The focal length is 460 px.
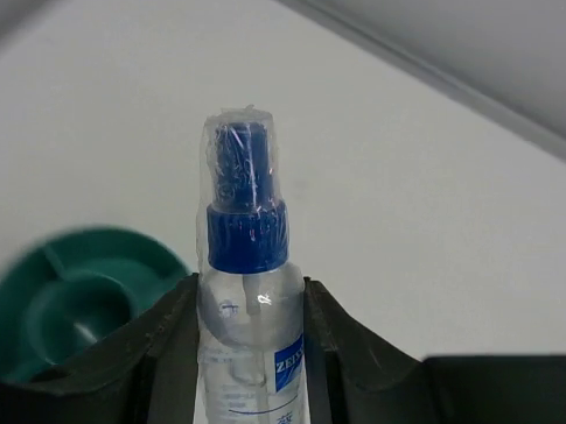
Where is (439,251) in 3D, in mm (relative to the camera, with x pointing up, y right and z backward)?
(-42, 167, -489)

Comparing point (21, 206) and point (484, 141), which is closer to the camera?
point (21, 206)

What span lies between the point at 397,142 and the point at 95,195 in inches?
13.47

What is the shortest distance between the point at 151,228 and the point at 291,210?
0.143 meters

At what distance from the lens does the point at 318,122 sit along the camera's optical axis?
0.540 meters

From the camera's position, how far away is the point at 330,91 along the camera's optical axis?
56.7 cm

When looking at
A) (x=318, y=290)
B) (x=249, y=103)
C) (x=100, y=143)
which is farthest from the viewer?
(x=249, y=103)

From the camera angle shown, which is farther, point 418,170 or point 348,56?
point 348,56

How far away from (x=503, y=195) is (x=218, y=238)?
49.7 centimetres

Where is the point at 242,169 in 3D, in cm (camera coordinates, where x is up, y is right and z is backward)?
(1.2, -1.1, -12.7)

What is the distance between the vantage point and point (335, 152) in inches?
20.64

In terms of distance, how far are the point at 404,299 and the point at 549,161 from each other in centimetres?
29.8

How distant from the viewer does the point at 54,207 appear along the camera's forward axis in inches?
17.05

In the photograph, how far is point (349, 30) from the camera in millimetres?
634

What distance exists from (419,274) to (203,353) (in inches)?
14.75

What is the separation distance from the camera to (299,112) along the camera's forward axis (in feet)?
1.779

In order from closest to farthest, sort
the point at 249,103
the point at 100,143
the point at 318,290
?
the point at 318,290, the point at 100,143, the point at 249,103

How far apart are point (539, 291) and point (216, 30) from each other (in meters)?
0.483

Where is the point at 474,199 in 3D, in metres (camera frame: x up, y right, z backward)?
(0.014, 0.220, -0.529)

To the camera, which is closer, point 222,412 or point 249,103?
point 222,412

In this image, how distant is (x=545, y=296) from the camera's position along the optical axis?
486 mm

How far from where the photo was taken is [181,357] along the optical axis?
0.104 m

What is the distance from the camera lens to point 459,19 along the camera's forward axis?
0.567m
